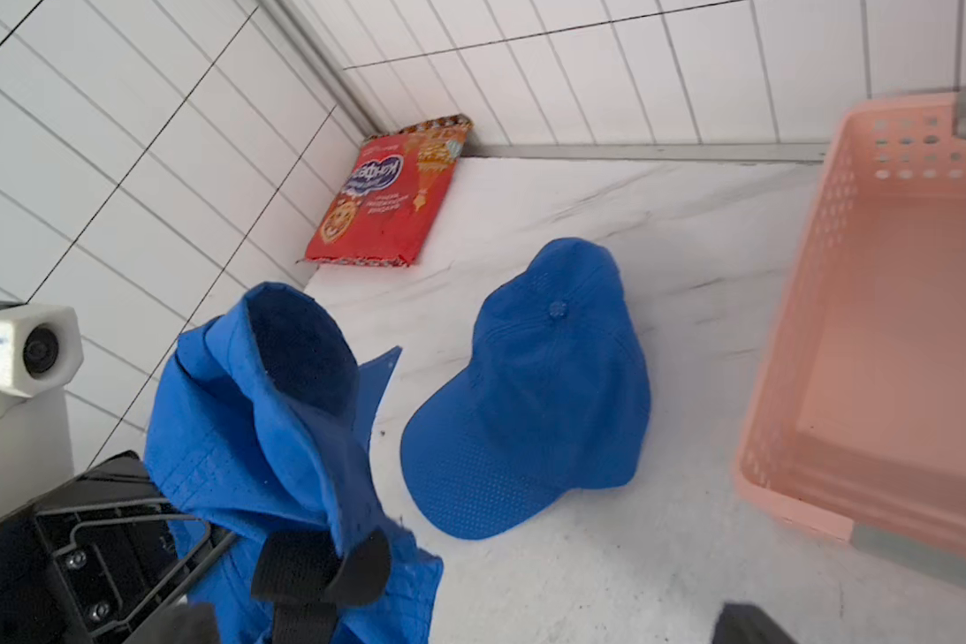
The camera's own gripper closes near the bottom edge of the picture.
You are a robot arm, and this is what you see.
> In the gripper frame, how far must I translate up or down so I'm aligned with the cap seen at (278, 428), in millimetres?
Move the gripper 33 millimetres down.
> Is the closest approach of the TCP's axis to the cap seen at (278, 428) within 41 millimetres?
Nope
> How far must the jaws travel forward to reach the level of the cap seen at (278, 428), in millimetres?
About 91 millimetres, forward only.
